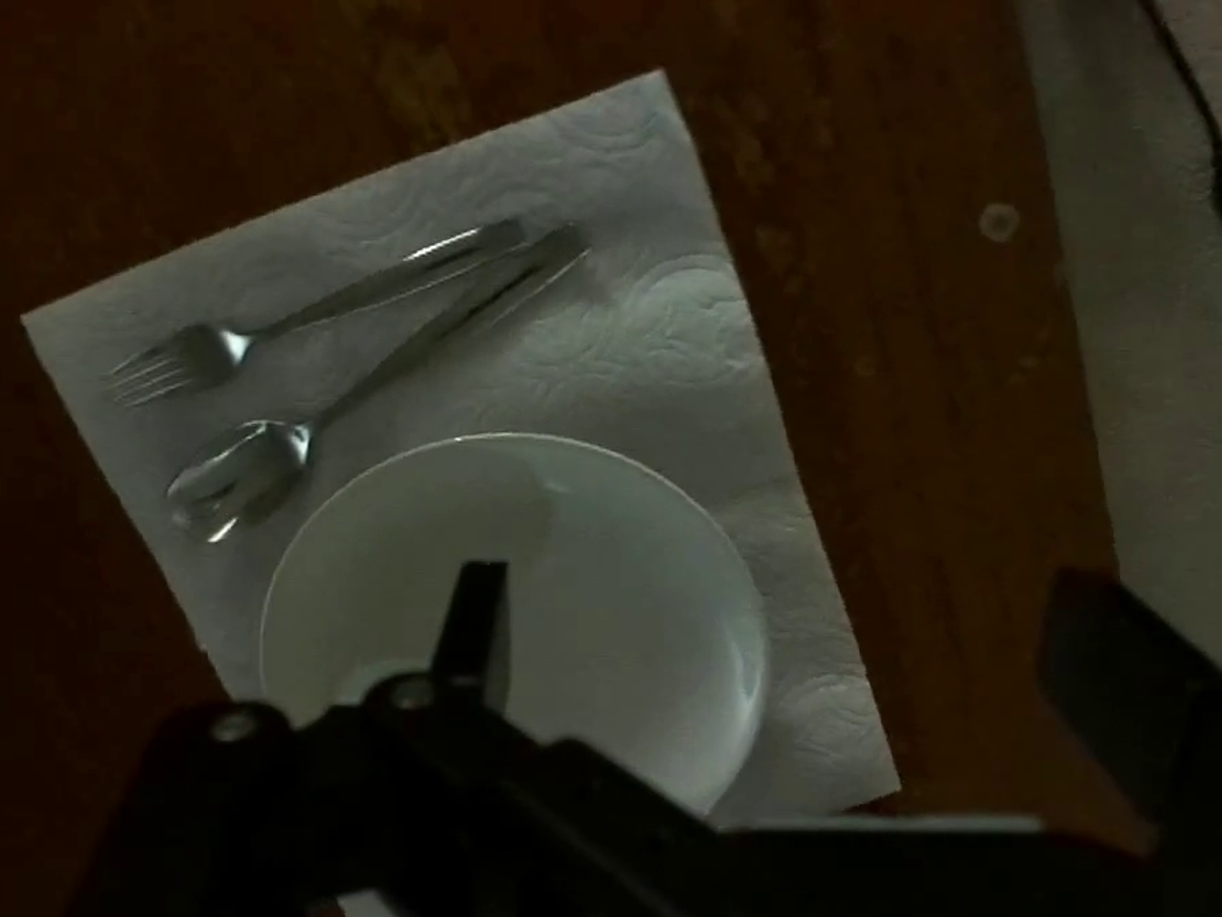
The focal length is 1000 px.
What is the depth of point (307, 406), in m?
0.41
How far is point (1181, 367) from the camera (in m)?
1.19
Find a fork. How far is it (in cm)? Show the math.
Location: (193, 357)
Endpoints: (106, 388), (520, 246)
Size in the image = √((520 − 106)² + (388 − 246)²) = 438 px
Real size ≈ 18.1 cm
Distance from the camera = focal length × real size ÷ size in the image = 1000 × 18.1 ÷ 438 = 41.3 cm
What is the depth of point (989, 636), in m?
0.46
